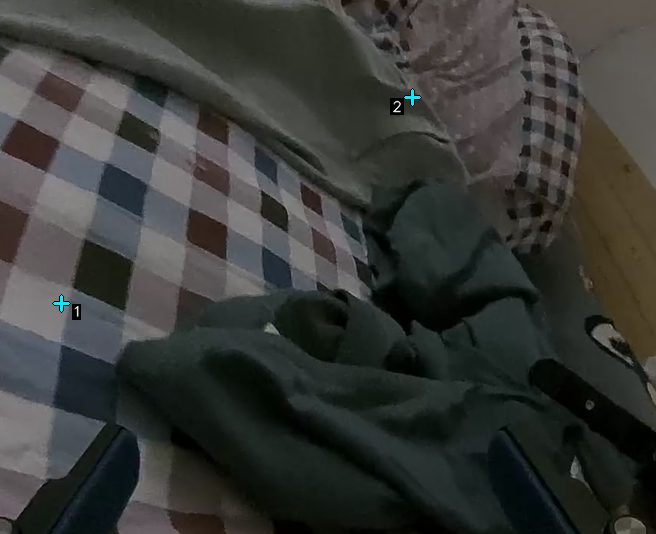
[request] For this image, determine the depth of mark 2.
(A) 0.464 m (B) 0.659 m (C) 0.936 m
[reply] A
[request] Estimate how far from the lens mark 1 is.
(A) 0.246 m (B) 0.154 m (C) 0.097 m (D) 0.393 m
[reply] B
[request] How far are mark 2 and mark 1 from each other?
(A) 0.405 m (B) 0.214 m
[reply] A
